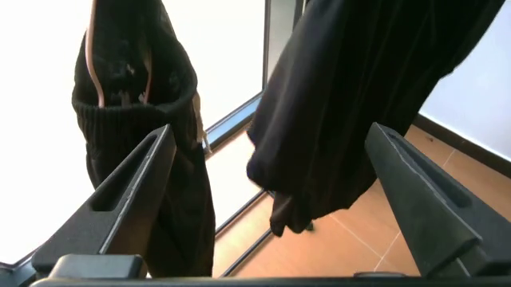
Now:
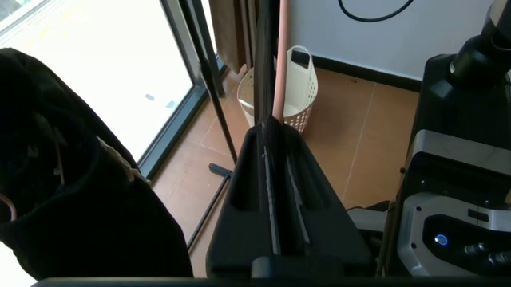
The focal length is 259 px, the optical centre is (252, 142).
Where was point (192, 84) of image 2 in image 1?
[260, 90]
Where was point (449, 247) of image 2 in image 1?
out of view
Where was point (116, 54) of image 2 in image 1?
[209, 35]
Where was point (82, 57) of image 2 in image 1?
[181, 26]
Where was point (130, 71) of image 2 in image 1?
[215, 55]
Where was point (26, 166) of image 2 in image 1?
[122, 74]
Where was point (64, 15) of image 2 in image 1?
out of view
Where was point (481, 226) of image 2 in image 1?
out of view
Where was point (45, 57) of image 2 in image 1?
hidden
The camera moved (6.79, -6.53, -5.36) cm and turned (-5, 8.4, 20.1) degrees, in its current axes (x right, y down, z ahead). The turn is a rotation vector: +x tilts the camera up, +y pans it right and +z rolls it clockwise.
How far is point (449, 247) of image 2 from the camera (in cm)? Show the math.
In image 1: out of view, so can't triangulate
Depth ≈ 39.8 cm
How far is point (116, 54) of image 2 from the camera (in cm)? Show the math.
In image 1: (209, 35)
Lens distortion: small
With the camera's turn undone = (209, 35) rotated by (5, -8.4, -20.1) degrees = (125, 33)
Parallax in y = 33 - 54 = -21 px
Pixels from centre = 33 - 142 = -109 px
Depth = (focal length × move down - pixels from centre × move ahead) / parallax = (259 × (-6.53) - (-109) × (-5.36)) / (-21) = (-1691.27 - 584.24) / (-21) = -2275.51 / (-21) = 108.4 cm
